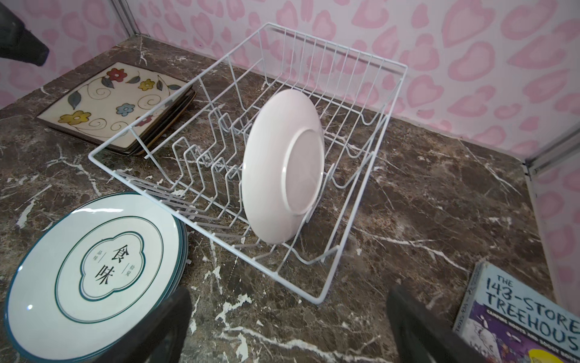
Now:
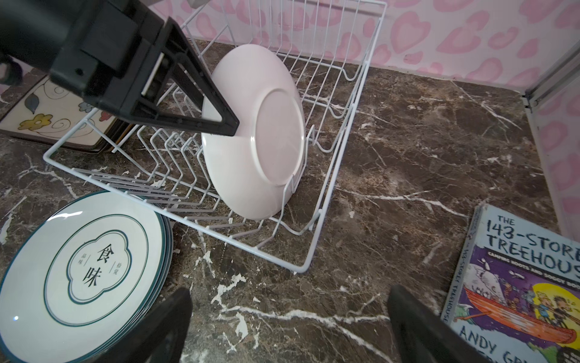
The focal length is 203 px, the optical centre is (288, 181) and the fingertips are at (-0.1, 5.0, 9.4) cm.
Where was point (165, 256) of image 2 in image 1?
[179, 265]
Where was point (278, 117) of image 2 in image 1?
[306, 153]
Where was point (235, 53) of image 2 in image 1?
[280, 95]
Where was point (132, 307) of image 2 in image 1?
[140, 312]
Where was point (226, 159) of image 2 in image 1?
[259, 183]
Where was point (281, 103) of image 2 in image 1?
[310, 142]
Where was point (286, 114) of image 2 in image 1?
[312, 151]
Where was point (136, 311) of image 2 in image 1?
[143, 318]
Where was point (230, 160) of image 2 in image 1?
[262, 184]
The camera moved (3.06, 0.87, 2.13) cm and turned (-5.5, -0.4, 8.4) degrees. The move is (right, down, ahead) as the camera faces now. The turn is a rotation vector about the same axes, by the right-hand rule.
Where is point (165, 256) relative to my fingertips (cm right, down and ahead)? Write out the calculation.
Same point in image 1: (179, 265)
Lens distortion: small
With the camera's turn undone = (179, 265) rotated by (5.5, 0.4, -8.4) degrees = (196, 257)
Shift in x = 196 - 165 = 31 px
Pixels from centre = 196 - 288 = -92 px
Depth = (focal length * move right - pixels from centre * move ahead) / shift = (203 * 3.06 - (-92) * 2.13) / 31 = (621.18 - (-195.96)) / 31 = 817.14 / 31 = 26.4 cm
Right of the camera ≈ -15.9 cm
Down from the camera ≈ 9.1 cm
From the fingertips = (right, down, depth) - fingertips = (-15.9, 9.1, 26.4) - (-0.1, 5.0, 9.4) = (-15.8, 4.1, 17.0) cm
Between the fingers? no
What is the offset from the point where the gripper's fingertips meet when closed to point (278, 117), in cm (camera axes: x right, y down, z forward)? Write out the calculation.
Same point in image 1: (306, 153)
Lens distortion: small
With the camera's turn undone = (306, 153) rotated by (5.5, 0.4, -8.4) degrees = (302, 130)
Shift in x = 302 - 278 = 24 px
Pixels from centre = 302 - 288 = 14 px
Depth = (focal length * move right - pixels from centre * move ahead) / shift = (203 * 3.06 - 14 * 2.13) / 24 = (621.18 - 29.82) / 24 = 591.36 / 24 = 24.6 cm
Right of the camera ≈ -1.1 cm
Down from the camera ≈ -7.3 cm
From the fingertips = (right, down, depth) - fingertips = (-1.1, -7.3, 24.6) - (-0.1, 5.0, 9.4) = (-1.0, -12.3, 15.2) cm
Between the fingers? no
